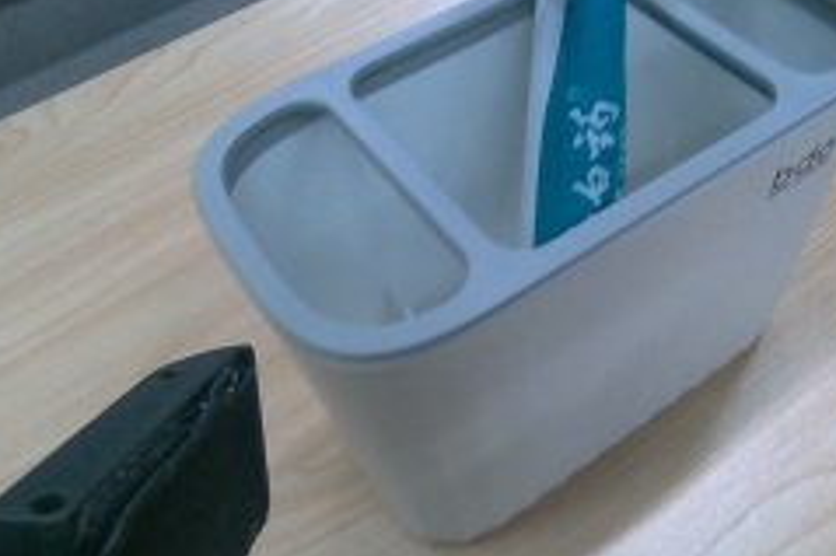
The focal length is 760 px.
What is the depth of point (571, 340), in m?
0.16
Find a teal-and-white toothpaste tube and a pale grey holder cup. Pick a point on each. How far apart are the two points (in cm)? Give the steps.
Teal-and-white toothpaste tube: at (575, 85), depth ≈ 16.6 cm
Pale grey holder cup: at (494, 351), depth ≈ 14.1 cm
Gap in the image plane ≈ 6.0 cm
Depth gap = 16.6 - 14.1 = 2.5 cm
Straight-line distance = √(gap in the image plane² + depth gap²) = √(6.0² + 2.5²) = 6.5 cm
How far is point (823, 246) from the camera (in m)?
0.27
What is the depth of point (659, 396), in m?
0.23
